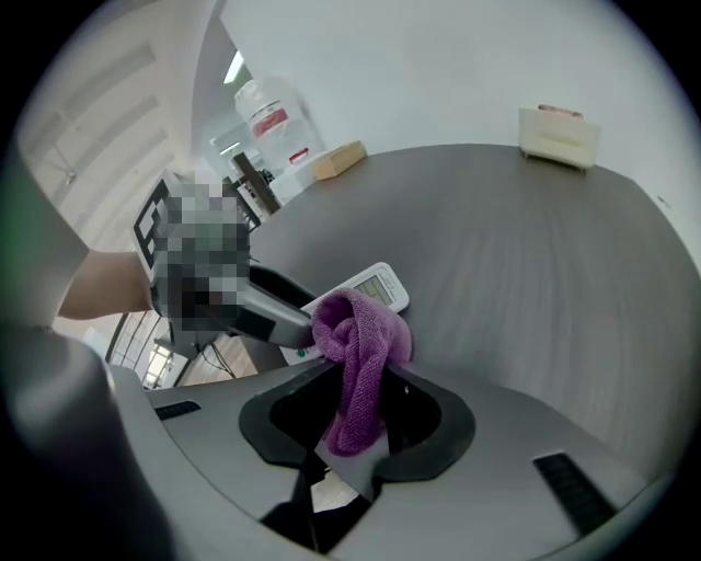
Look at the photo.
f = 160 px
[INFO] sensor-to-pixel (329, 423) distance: 0.085 m.
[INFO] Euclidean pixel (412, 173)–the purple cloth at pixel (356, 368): 0.436 m.
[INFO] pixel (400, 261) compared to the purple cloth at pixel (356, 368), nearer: The purple cloth at pixel (356, 368).
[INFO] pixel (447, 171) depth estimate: 0.310 m.
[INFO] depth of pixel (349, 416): 0.077 m.
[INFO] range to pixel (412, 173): 0.360 m.
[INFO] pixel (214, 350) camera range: 1.515 m.
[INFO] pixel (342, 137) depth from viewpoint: 0.660 m.
